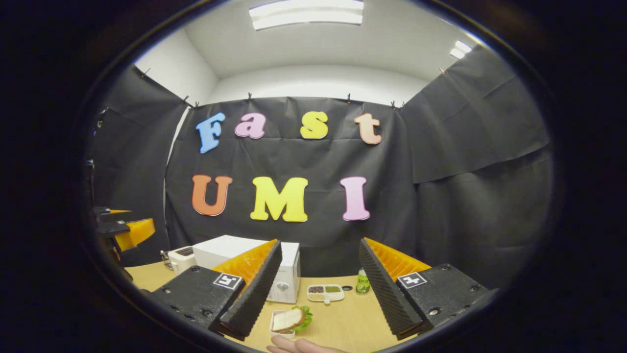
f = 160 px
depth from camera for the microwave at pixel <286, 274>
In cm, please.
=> about 44.2 cm
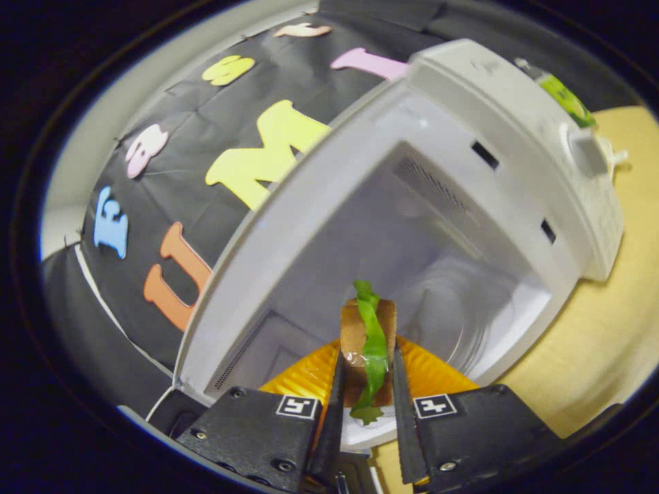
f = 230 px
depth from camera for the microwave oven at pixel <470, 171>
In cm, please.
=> about 10.2 cm
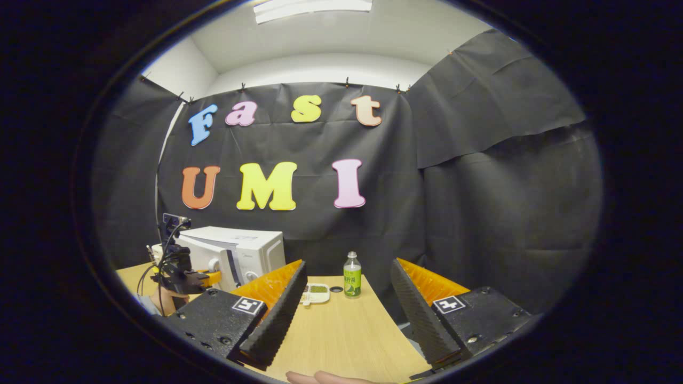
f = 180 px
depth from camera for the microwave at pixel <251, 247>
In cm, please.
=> about 43.4 cm
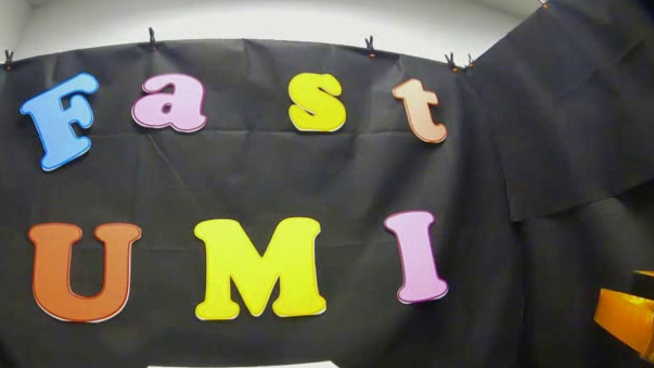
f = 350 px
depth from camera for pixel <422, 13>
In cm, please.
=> about 175.2 cm
